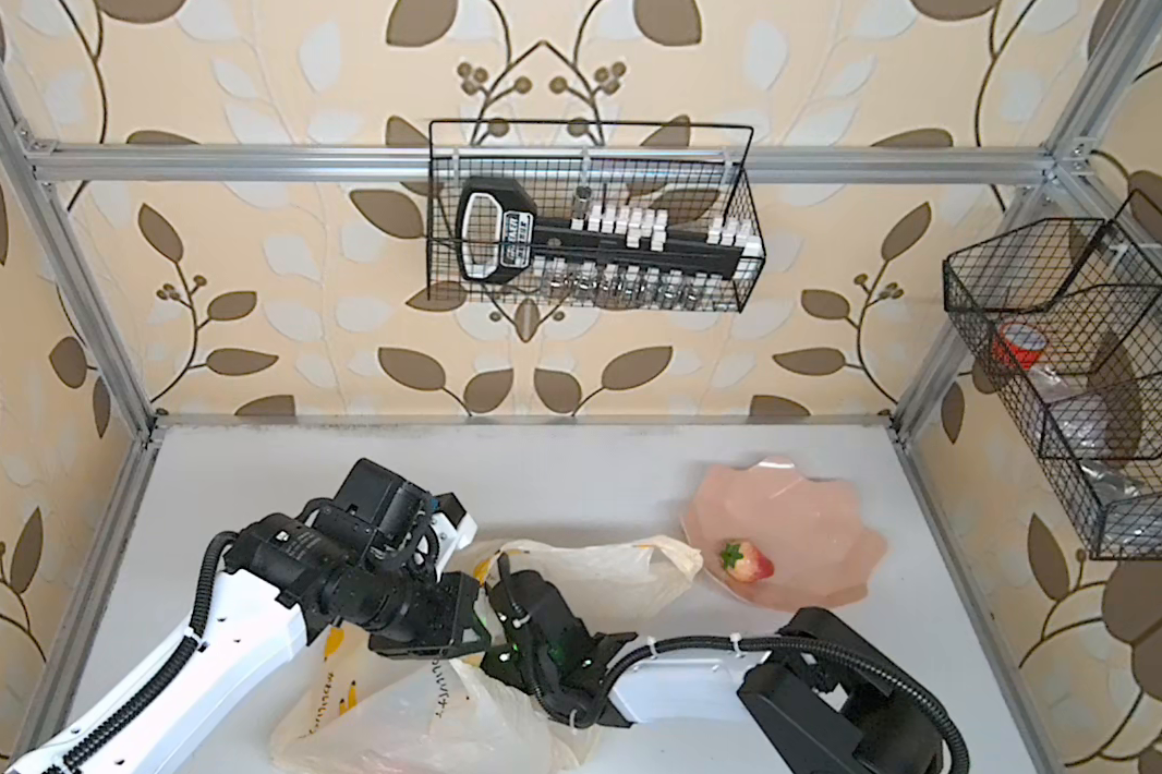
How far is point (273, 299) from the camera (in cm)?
109.6
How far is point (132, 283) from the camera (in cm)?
108.3
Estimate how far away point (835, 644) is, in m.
0.55
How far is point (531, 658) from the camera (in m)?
0.75
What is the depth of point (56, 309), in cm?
106.3
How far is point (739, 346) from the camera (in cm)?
115.6
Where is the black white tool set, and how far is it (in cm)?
(569, 252), 85.4 cm
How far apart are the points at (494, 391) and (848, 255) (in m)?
0.51
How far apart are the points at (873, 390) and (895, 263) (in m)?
0.23
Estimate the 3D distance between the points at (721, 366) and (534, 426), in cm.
28.9
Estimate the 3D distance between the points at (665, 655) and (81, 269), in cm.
88.6
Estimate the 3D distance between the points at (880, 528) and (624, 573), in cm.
47.4
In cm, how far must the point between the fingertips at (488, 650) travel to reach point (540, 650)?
4.8
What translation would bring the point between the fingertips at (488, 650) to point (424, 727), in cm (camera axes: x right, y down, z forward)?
-6.0, 7.2, 0.1
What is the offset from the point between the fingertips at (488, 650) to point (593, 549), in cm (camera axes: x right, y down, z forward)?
10.9, -8.9, 7.9
